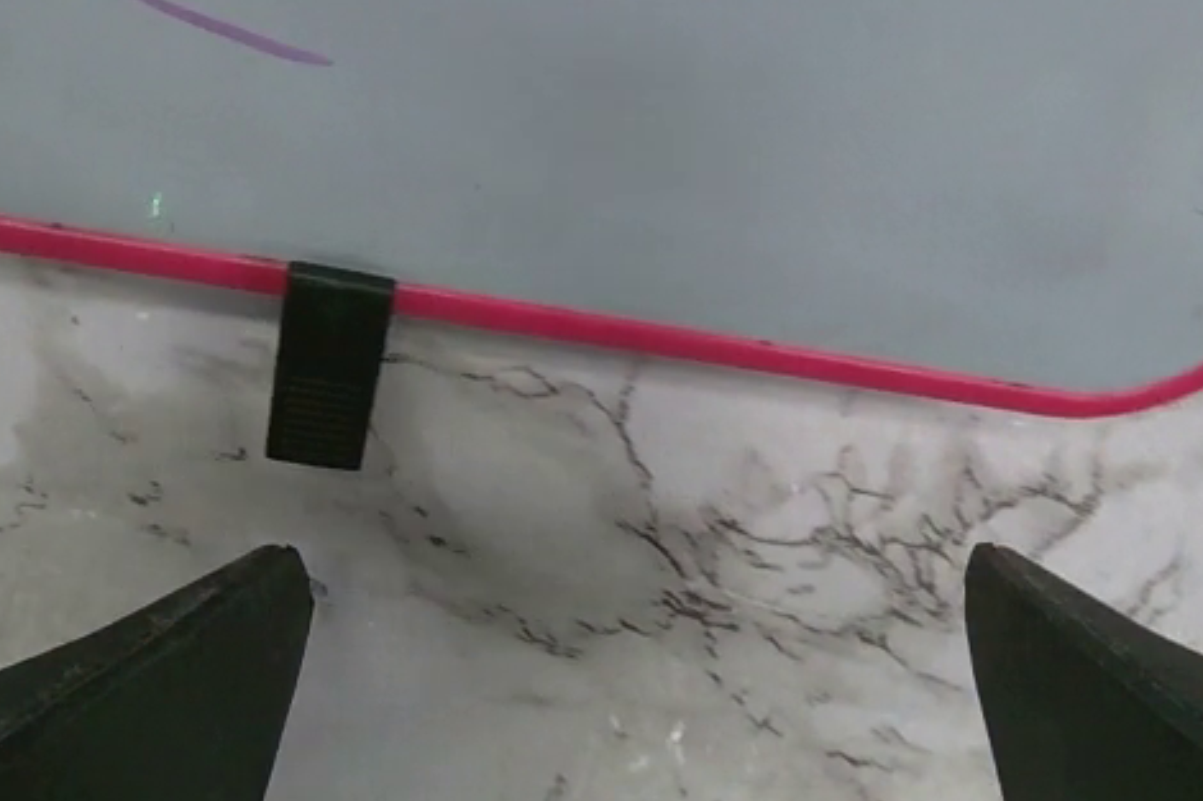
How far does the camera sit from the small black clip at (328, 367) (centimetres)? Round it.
Its depth is about 16 cm.
